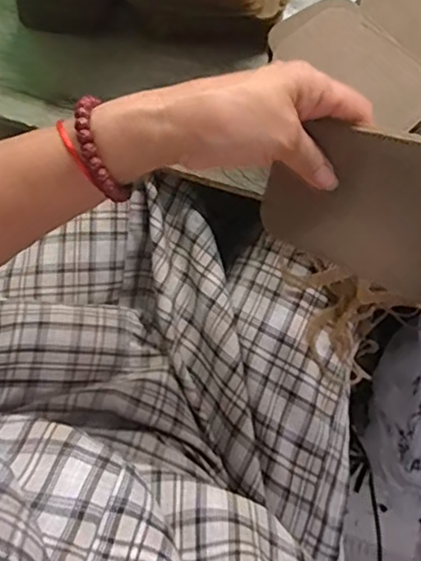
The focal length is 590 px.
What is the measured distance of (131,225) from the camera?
1.622 feet

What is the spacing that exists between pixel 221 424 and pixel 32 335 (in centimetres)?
15.2

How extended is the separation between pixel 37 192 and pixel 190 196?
210mm

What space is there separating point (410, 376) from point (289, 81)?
0.636 m

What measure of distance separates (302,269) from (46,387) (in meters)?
0.205

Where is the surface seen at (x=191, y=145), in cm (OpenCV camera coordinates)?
(-0.9, -7.1, 29.4)

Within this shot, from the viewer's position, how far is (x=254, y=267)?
486mm

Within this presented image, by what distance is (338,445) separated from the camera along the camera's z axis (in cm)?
46.8

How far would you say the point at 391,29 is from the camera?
1.562ft

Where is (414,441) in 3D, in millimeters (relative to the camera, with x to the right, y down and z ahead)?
(270, 201, 814)

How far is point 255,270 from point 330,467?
0.154 meters

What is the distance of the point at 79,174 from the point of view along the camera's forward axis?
0.300 metres

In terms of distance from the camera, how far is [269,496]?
1.456 feet

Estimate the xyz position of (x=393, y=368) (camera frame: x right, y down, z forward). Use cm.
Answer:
(26.3, 11.7, 86.8)

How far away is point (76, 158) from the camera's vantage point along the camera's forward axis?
0.294 m

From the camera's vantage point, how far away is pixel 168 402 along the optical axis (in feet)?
1.460

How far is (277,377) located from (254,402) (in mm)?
25

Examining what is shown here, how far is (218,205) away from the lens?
1.924ft
